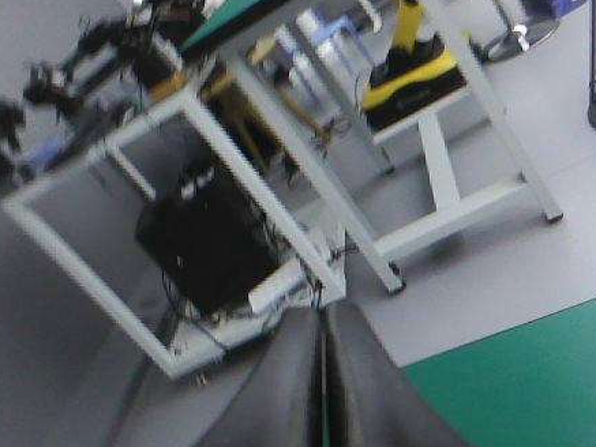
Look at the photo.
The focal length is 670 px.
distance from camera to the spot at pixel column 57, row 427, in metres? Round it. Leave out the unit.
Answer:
2.4
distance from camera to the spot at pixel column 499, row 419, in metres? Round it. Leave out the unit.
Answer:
0.6
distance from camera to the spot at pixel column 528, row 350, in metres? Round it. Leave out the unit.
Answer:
0.6
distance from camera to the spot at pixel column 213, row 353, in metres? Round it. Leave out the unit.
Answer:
2.3
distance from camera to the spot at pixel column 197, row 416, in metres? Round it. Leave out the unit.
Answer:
2.3
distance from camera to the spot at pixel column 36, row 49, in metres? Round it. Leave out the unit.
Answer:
3.0
